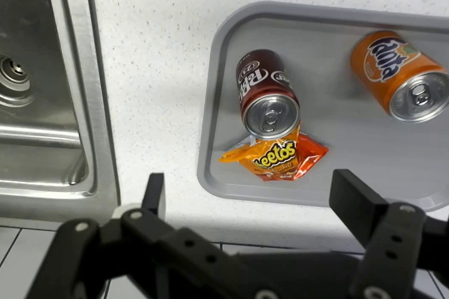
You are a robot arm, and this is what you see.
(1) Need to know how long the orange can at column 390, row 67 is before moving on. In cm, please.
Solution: 11.3 cm
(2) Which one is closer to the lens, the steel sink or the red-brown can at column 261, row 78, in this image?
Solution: The red-brown can
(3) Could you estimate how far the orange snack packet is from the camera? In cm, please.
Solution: 38.9 cm
